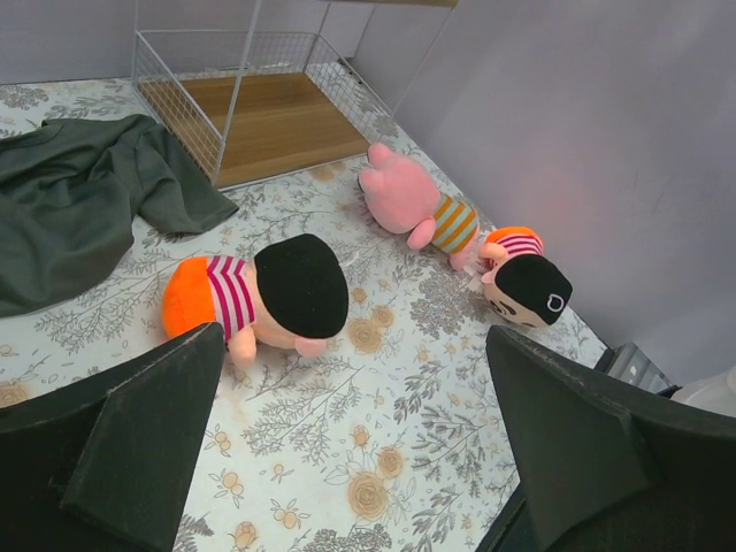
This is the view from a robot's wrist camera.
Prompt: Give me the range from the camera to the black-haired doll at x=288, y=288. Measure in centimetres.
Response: 40.8 cm

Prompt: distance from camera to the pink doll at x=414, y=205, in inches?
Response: 23.5 in

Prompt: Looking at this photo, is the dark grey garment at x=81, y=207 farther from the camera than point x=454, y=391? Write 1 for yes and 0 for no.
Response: 0

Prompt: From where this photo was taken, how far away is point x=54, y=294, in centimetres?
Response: 38.6 cm

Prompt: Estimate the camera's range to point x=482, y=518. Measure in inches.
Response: 17.9 in

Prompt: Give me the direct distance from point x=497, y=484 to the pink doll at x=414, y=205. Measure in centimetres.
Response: 34.8 cm

